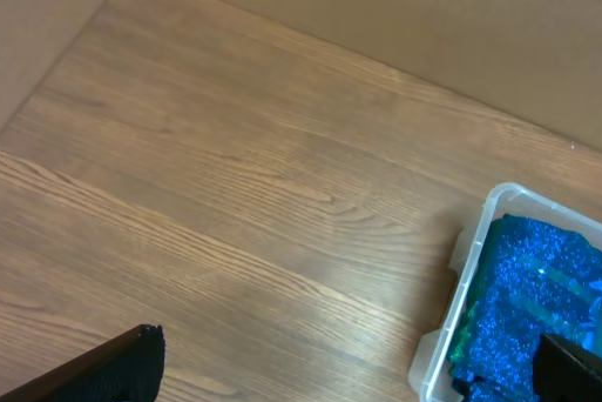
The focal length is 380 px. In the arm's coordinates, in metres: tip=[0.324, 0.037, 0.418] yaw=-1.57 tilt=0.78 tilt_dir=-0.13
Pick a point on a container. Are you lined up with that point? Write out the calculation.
Container: at (458, 306)
Going straight down, the gripper lands at: (303, 338)
Gap right in the picture: about 0.159 m
Gap up in the picture: about 0.034 m
Picture right, in the arm's axes = (cos(yaw), sin(yaw)) = (cos(-1.57), sin(-1.57)) = (0.001, -1.000)
Picture up, in the arm's axes = (-sin(yaw), cos(yaw)) = (1.000, 0.001)
Move = gap right * picture right + gap up * picture up = 0.159 * (0.001, -1.000) + 0.034 * (1.000, 0.001) = (0.034, -0.159) m
New position = tip + move = (0.324, 0.037) + (0.034, -0.159) = (0.358, -0.122) m
Length of the move = sqrt(0.034^2 + (-0.159)^2) = 0.163 m
Lined up (within 0.02 m)? 0.163 >= 0.02, so no
